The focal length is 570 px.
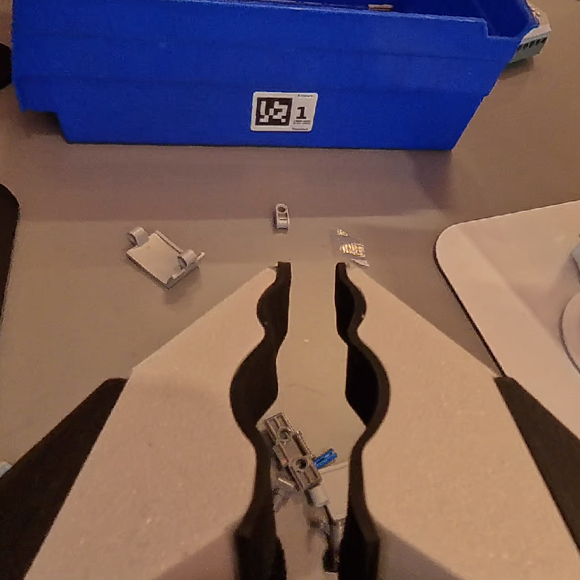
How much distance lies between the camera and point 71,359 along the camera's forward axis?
280 mm

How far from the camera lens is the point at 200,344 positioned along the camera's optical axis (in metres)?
0.102

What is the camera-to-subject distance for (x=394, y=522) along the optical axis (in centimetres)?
6.9

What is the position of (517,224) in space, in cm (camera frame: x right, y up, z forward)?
(15.4, 4.2, 37.5)

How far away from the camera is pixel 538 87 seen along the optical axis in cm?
48.5

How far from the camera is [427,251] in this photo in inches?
13.99

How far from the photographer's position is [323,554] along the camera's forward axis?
0.239 m

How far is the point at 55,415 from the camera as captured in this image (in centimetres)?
26.3

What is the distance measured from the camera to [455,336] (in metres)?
0.318

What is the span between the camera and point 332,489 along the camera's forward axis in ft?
0.836
